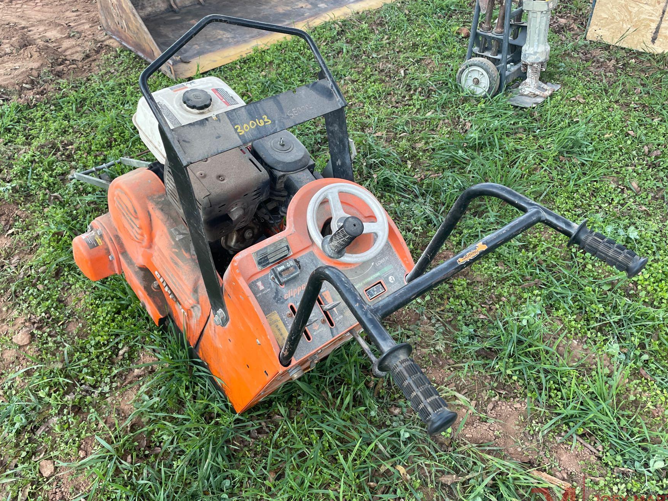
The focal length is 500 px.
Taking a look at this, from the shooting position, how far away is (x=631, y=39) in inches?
195

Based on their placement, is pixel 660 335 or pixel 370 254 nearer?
pixel 370 254

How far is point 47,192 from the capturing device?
3698 millimetres

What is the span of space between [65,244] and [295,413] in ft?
6.55

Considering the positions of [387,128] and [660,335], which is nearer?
[660,335]

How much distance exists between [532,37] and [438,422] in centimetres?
391

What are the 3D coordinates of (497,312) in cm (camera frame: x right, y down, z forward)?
(96, 37, 298)

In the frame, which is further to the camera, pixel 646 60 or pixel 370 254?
pixel 646 60

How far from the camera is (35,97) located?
4.55 meters

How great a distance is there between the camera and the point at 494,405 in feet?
8.68

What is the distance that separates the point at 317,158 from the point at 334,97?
6.27 ft

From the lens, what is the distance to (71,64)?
4984mm

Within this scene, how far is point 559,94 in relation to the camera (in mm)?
4401

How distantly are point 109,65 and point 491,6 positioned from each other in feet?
11.9

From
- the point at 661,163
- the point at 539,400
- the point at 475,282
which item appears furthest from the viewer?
the point at 661,163

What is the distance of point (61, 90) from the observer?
15.3 ft

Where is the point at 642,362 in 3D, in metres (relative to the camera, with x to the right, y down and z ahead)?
(1.66, 0.61, 2.74)

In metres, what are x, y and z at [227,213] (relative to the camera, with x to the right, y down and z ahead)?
(-0.48, -0.17, 2.26)

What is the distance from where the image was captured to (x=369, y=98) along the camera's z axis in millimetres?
4602

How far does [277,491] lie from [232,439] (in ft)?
1.18

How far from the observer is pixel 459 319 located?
2.97m

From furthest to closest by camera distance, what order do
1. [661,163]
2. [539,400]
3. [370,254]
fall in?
1. [661,163]
2. [539,400]
3. [370,254]

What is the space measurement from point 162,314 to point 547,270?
7.72 ft
